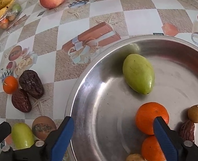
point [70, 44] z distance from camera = 0.22 meters
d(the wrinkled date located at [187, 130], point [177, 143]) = 0.08 meters
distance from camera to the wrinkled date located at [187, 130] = 0.11 meters
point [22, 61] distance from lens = 0.24 meters
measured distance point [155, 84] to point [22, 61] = 0.27 meters
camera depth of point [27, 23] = 0.29 meters
